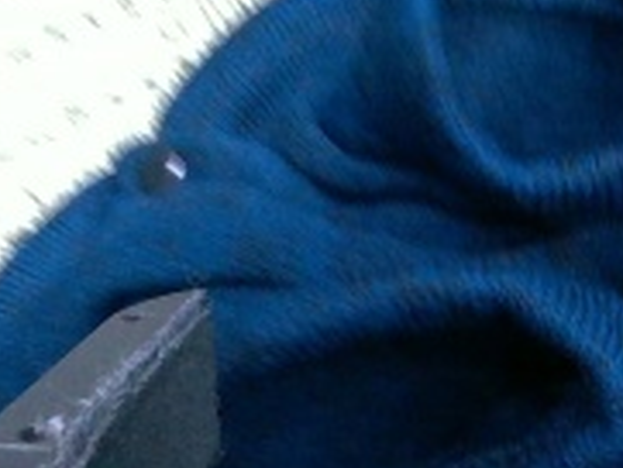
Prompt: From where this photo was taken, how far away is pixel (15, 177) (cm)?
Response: 26.1 cm

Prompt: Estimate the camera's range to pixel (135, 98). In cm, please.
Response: 26.3 cm

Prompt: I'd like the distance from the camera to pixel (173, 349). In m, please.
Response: 0.087 m

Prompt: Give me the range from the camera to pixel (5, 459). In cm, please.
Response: 6.6 cm

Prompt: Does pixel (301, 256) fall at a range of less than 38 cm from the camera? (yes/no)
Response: yes

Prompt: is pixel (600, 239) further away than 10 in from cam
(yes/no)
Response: no

